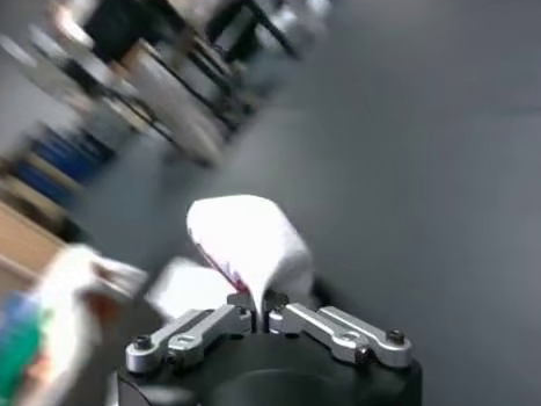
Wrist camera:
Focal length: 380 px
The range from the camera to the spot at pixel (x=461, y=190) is 281 mm.
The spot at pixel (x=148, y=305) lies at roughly 506 mm from the camera.
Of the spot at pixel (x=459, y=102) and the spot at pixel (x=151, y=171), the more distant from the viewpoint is the spot at pixel (x=151, y=171).
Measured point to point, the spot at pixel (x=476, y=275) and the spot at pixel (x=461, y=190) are 68 mm apart.
